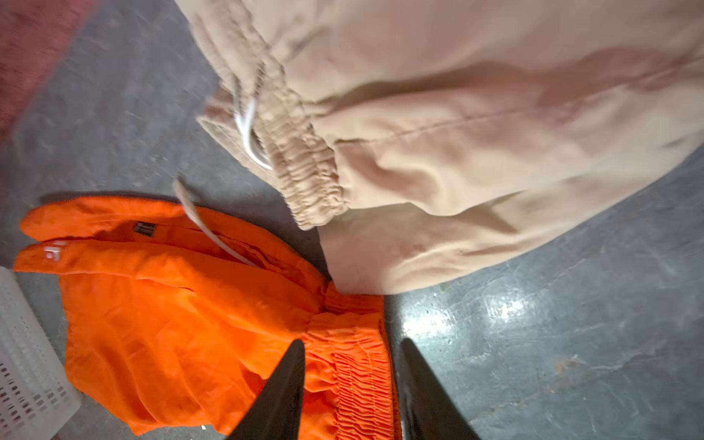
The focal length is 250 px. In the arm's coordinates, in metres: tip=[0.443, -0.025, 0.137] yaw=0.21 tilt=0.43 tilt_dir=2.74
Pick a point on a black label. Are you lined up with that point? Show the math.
Black label: at (143, 228)
Where the gripper would land: (390, 259)
Offset right in the picture ~ -0.300 m
Offset up in the picture ~ -0.012 m (measured in the arm's xy plane; from this camera angle, the point appears above the landing spot)
Picture right, in the arm's axes = (cos(yaw), sin(yaw)) = (cos(0.21), sin(0.21)) = (0.978, 0.208)
Picture up, in the arm's axes = (-sin(yaw), cos(yaw)) = (-0.208, 0.978)
Move = offset right * picture right + offset up * picture up = -0.300 * (0.978, 0.208) + (-0.012) * (-0.208, 0.978) = (-0.291, -0.074) m
Target = tip + move = (0.443, -0.025) + (-0.291, -0.074) = (0.152, -0.099) m
Length of the move = sqrt((-0.291)**2 + (-0.074)**2) = 0.300 m
Lined up (within 0.02 m)? 0.300 >= 0.02, so no
